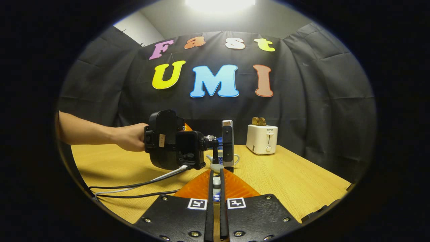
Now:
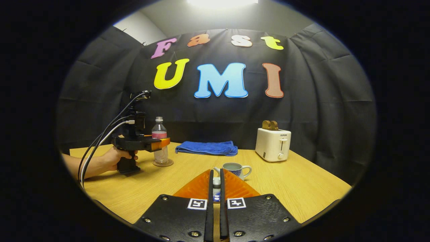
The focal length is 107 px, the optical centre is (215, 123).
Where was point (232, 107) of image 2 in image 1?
[225, 106]
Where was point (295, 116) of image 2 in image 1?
[284, 114]
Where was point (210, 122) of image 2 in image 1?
[204, 120]
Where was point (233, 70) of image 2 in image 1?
[226, 71]
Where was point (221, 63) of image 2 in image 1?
[215, 65]
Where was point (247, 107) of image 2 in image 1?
[238, 106]
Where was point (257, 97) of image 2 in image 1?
[247, 96]
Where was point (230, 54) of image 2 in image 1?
[224, 56]
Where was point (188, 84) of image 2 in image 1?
[184, 85]
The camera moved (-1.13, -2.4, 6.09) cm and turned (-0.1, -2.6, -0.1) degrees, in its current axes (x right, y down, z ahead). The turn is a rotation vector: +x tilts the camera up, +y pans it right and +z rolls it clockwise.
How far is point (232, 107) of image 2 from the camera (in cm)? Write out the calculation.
Same point in image 1: (225, 106)
Lens distortion: small
Without the rotation = (225, 106) rotated by (0.1, 2.6, 0.1) degrees = (230, 106)
Shift in x = 230 - 232 = -2 px, too small to triangulate
Estimated depth: about 67.2 cm
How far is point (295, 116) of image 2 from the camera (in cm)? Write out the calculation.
Same point in image 1: (284, 114)
Lens distortion: too large to triangulate
Estimated depth: about 60.7 cm
